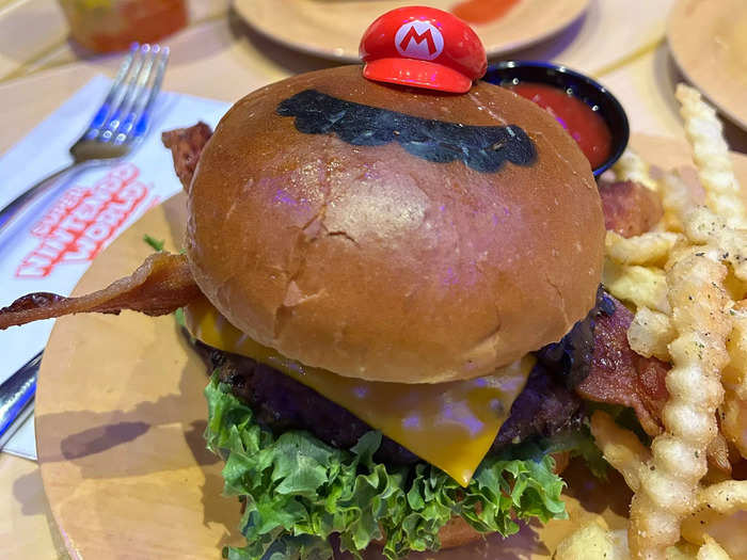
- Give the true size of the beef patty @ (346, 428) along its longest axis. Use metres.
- Approximately 0.111m
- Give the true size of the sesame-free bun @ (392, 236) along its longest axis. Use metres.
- Approximately 0.107m
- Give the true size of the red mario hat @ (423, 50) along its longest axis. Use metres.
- Approximately 0.036m
